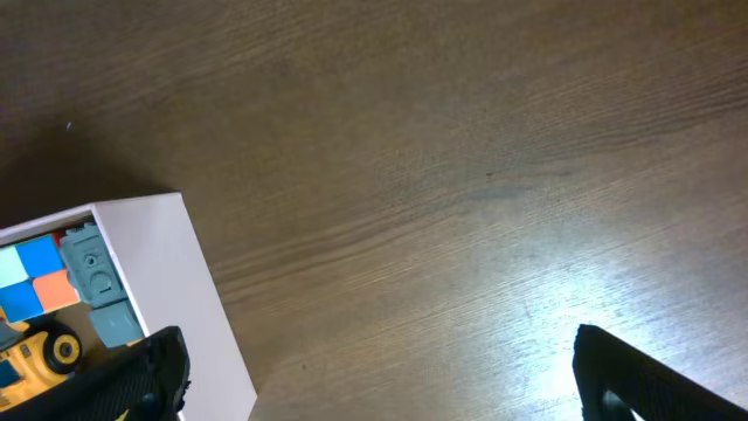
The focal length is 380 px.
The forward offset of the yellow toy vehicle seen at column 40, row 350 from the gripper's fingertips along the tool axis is 13 centimetres.
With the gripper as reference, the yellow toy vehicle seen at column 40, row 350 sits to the left.
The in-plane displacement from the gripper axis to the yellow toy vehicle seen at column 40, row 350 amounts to 24 centimetres to the left and 14 centimetres down.
